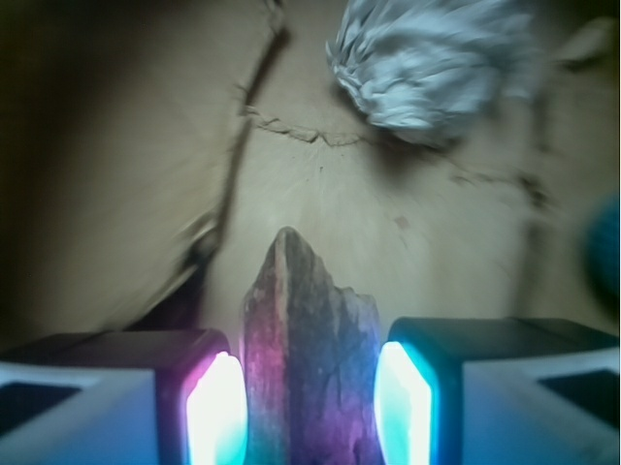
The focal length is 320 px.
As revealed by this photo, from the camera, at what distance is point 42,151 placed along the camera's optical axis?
0.121 meters

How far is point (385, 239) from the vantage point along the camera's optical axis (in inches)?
4.26

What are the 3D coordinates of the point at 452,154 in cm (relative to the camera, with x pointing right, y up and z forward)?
(5.5, 2.9, 11.0)

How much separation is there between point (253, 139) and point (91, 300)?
0.268ft

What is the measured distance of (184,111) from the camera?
0.119 metres

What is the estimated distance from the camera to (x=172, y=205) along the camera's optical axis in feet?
0.374

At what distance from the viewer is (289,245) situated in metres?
0.106

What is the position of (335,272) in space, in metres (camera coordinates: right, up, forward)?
(0.013, -0.012, 0.107)

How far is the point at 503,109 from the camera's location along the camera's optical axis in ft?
0.360

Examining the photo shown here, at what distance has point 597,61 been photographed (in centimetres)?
10.4

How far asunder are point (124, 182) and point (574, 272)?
0.160 meters

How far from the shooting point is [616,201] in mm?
94

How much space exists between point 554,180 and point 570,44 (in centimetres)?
5.7

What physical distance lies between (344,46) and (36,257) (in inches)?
5.15

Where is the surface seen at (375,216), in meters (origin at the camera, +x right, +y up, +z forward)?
(0.028, 0.007, 0.110)

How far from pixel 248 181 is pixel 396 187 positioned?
0.170ft

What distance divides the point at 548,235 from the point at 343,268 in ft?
0.229

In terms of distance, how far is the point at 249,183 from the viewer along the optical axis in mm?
114
